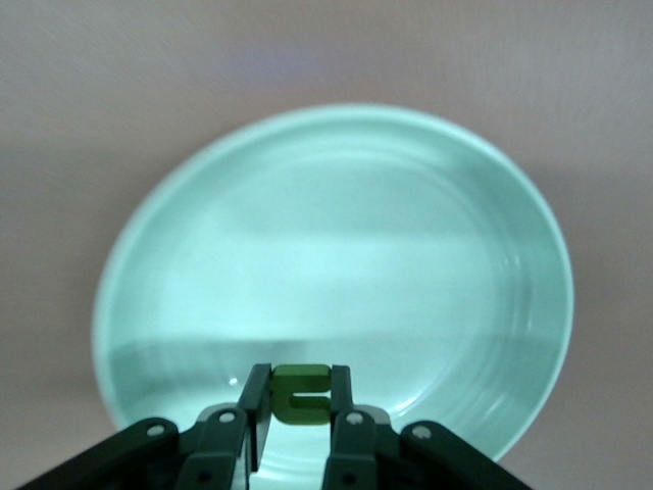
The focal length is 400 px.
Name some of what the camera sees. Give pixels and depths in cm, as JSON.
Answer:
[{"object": "green plate", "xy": [205, 255], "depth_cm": 16.3}]

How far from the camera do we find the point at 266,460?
20.1 cm

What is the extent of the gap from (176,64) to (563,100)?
16.2 cm

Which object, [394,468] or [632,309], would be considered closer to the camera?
[394,468]

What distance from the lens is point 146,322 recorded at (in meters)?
0.160

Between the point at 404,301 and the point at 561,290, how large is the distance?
0.068m

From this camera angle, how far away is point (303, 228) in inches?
6.59

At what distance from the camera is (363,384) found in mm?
198

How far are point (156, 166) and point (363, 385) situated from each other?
0.140 meters

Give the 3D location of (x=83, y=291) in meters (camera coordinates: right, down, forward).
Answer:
(-0.108, 0.020, 0.171)

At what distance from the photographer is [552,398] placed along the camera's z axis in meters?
0.222

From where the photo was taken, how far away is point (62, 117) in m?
0.149

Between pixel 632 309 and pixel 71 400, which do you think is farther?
pixel 632 309

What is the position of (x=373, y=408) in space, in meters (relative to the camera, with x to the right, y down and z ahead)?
(0.015, 0.053, 0.129)

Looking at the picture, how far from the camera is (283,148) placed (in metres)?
0.147

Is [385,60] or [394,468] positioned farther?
[385,60]

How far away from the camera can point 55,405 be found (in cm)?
18.7

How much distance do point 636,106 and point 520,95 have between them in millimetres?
56
